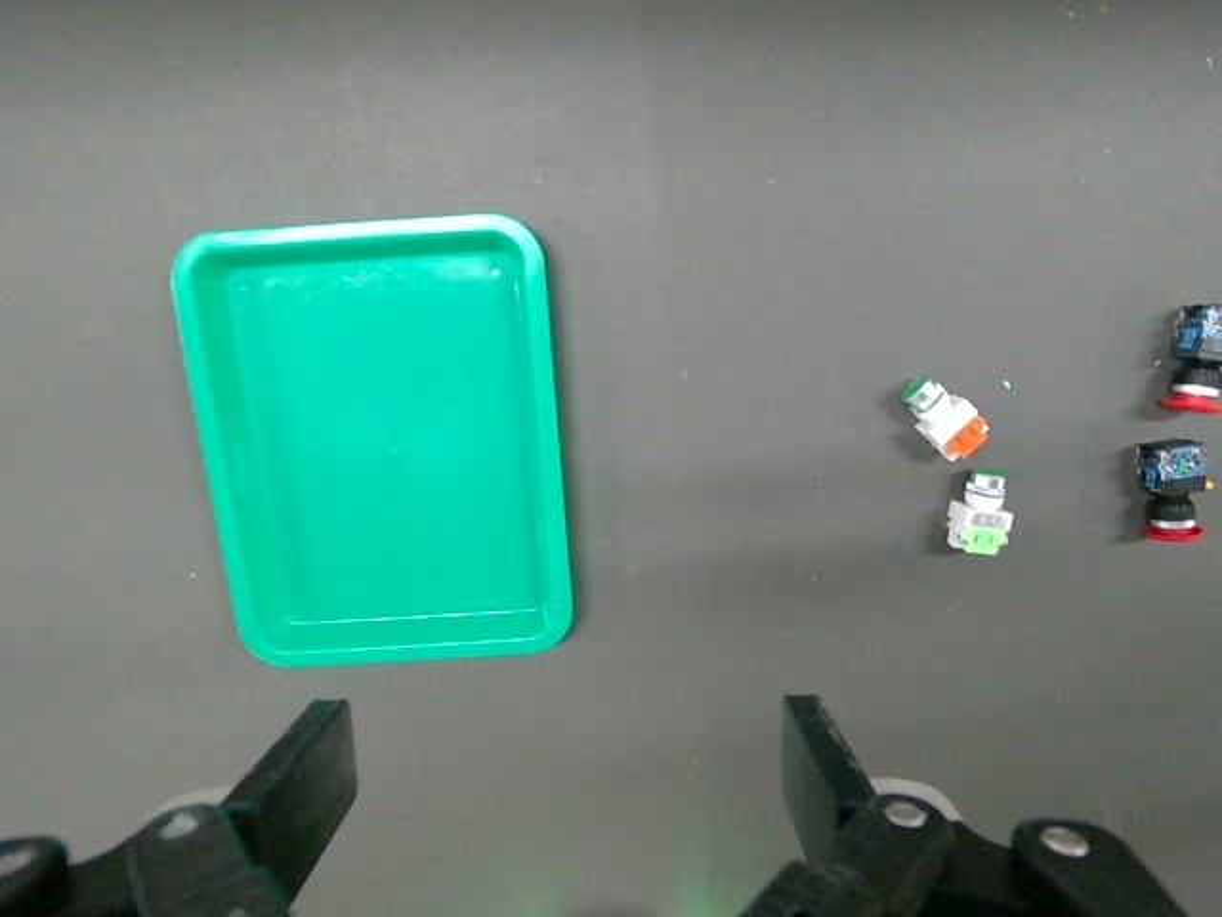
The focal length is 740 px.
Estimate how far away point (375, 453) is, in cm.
57.5
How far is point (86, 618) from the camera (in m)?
0.606
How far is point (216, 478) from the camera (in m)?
0.553
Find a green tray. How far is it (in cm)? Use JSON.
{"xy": [371, 383], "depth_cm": 56.2}
